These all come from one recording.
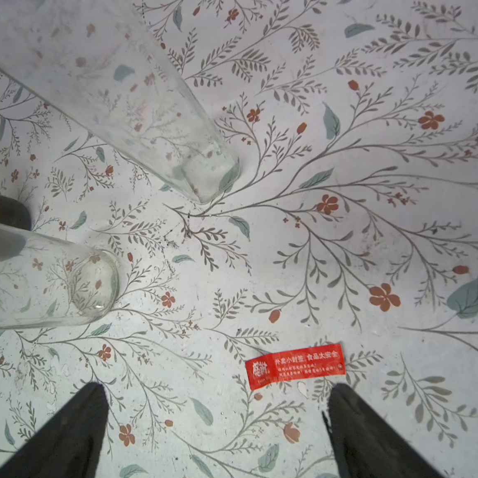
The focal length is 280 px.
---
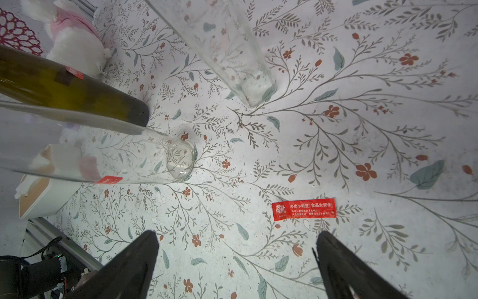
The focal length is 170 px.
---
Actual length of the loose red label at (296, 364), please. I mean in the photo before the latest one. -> Best guess, 7.3 centimetres.
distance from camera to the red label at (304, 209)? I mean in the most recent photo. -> Roughly 21.2 centimetres.
